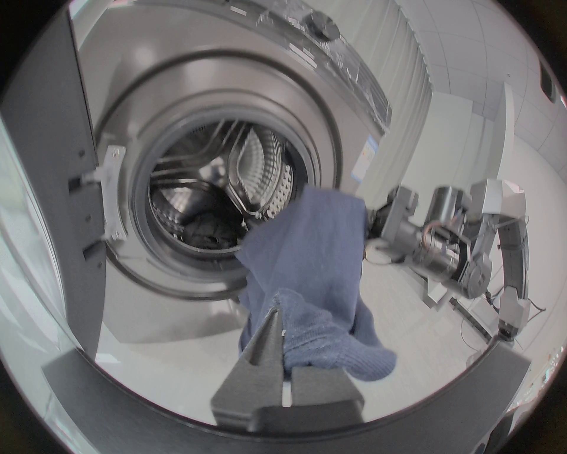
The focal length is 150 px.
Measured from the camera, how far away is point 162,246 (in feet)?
0.716

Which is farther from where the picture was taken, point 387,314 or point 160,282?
point 387,314

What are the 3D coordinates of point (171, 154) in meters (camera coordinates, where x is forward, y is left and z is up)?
(0.360, 0.323, 0.208)

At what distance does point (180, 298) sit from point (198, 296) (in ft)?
0.132

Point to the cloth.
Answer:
(312, 248)

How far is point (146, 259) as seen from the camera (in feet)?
0.647

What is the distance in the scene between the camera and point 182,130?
0.142 m

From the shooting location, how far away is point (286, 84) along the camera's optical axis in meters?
0.170

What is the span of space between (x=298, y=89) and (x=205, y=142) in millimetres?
326

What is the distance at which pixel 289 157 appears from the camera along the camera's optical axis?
282 mm

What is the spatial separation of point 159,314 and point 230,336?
284mm

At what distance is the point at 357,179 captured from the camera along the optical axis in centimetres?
35.7

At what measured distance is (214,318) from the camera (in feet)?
1.175

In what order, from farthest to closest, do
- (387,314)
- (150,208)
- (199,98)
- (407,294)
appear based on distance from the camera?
(407,294), (387,314), (150,208), (199,98)

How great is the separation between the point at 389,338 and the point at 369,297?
344mm

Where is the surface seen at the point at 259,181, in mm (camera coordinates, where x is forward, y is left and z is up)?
(559, 89, 170)

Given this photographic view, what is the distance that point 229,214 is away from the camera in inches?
21.54

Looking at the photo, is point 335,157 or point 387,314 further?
point 387,314
